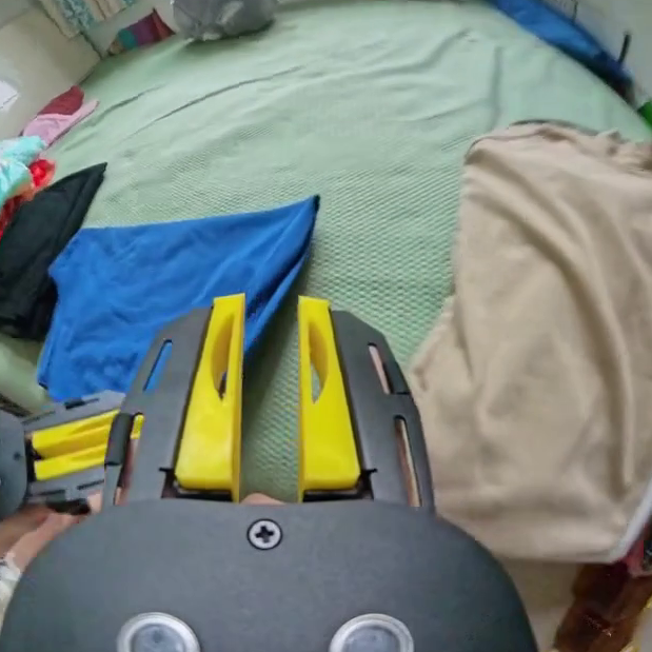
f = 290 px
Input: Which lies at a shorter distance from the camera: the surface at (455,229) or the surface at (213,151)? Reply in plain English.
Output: It looks like the surface at (455,229) is nearer.
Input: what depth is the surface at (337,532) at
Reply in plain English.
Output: Close to 1.9 inches.
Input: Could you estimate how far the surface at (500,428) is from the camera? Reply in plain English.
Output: 5.7 inches or so.
